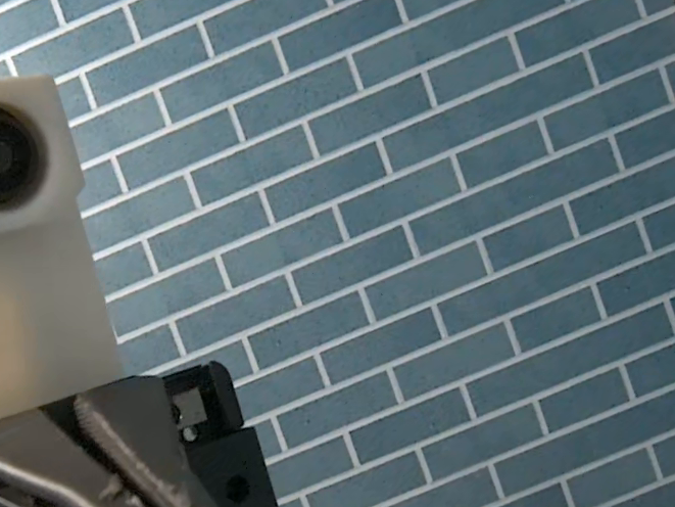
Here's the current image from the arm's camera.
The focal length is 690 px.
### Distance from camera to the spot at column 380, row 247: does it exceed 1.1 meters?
no

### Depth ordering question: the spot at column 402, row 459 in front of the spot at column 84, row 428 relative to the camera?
no

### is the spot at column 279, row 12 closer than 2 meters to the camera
yes

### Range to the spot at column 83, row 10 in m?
0.684 meters

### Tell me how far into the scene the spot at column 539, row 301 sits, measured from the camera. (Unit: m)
0.738 meters

